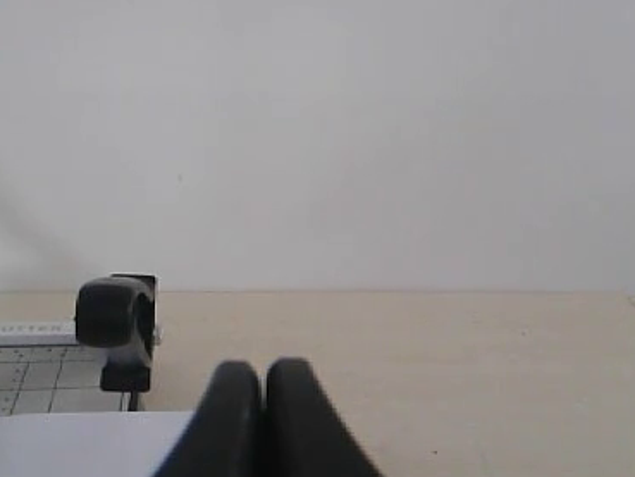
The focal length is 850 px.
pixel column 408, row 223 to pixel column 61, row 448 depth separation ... 25.2 centimeters
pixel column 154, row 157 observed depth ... 65.8 centimeters
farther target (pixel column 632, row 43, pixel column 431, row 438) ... pixel column 632, row 43
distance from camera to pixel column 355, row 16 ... 62.2 centimeters
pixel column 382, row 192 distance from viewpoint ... 68.9 centimeters
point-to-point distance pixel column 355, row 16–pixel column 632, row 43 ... 21.0 centimeters
